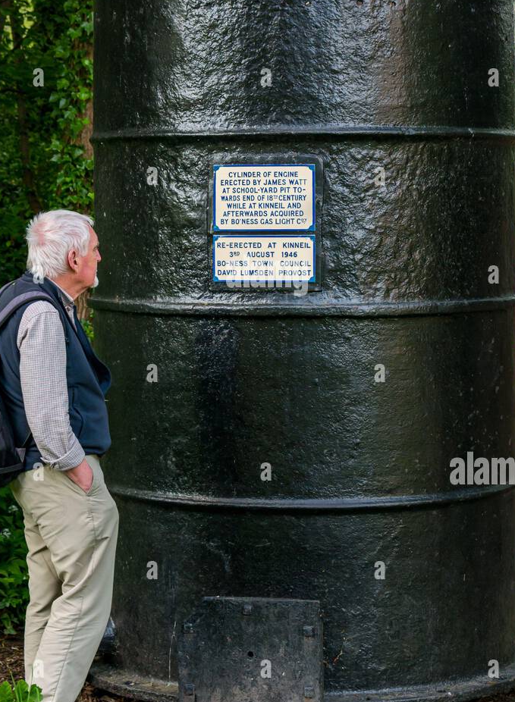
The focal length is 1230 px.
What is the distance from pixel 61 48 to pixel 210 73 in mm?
4523

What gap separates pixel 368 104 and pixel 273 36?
43 centimetres

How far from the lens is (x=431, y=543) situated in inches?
187

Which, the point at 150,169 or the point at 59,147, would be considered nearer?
the point at 150,169

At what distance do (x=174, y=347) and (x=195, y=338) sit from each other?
103mm

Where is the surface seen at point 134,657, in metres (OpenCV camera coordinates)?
(-0.49, 1.22, 4.97)

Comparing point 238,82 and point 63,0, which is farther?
point 63,0

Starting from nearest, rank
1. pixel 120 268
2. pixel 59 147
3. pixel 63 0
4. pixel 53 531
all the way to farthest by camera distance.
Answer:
pixel 53 531 → pixel 120 268 → pixel 59 147 → pixel 63 0

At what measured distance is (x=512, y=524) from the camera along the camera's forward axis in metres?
5.17

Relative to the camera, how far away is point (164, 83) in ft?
15.6

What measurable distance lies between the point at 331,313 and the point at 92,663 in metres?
1.71

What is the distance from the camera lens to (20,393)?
4.09 meters

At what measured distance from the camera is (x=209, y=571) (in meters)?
4.75

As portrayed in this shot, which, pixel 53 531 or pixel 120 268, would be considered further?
pixel 120 268

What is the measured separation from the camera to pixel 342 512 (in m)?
4.62

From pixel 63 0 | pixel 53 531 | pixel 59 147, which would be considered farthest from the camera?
pixel 63 0

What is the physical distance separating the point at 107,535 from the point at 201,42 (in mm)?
1864

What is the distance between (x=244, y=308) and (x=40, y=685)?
59.9 inches

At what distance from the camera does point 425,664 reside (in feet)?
15.6

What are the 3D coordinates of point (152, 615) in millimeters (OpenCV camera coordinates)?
(-414, 1038, 4891)

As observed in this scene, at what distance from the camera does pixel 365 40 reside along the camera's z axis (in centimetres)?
453

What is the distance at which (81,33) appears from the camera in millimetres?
8497

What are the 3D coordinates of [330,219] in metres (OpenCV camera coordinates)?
(0.27, -0.49, 4.57)
